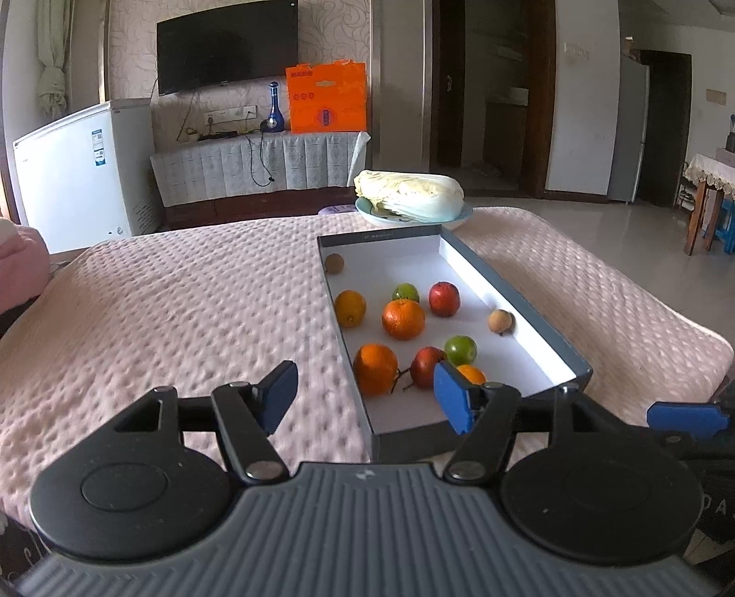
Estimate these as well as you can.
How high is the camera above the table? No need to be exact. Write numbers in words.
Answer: two hundred seven millimetres
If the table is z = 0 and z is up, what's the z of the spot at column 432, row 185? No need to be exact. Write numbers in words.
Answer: seventy-three millimetres
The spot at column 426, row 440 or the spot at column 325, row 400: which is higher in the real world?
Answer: the spot at column 426, row 440
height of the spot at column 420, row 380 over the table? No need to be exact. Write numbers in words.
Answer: sixteen millimetres
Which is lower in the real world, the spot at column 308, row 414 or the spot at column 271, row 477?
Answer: the spot at column 308, row 414
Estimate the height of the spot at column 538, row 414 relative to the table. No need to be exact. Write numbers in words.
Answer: one hundred thirty millimetres
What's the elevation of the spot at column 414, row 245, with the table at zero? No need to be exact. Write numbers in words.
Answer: fifteen millimetres
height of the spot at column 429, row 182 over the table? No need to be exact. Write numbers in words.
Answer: seventy-six millimetres
